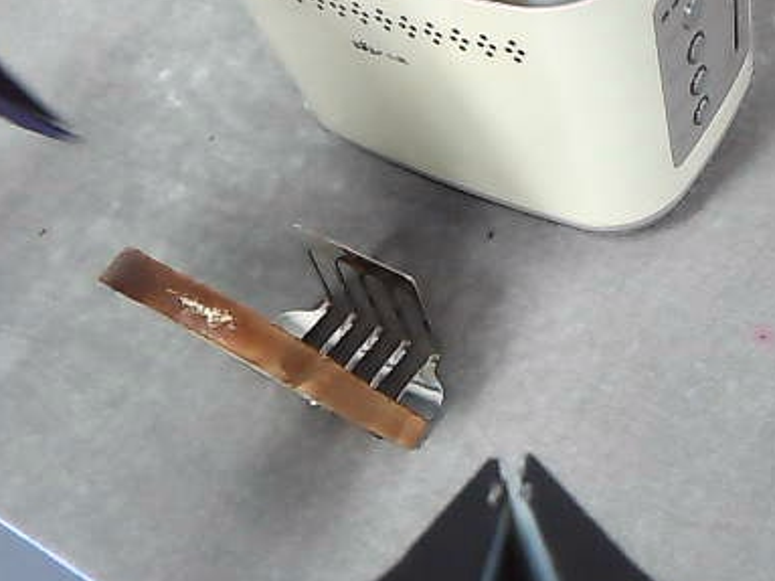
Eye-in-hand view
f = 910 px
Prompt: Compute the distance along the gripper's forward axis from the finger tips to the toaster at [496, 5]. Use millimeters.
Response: Around 259 mm.

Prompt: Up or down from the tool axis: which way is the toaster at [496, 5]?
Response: Up.

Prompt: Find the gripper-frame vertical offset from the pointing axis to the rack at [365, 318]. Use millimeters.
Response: 109 mm down.

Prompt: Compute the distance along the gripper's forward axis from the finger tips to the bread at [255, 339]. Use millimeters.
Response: Around 209 mm.

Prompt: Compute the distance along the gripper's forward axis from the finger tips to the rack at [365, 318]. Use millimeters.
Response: Around 343 mm.

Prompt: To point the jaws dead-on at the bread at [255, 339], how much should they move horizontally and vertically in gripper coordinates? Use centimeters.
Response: 9.6 cm to the left, 6.3 cm down.

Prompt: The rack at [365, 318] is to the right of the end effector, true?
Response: No.

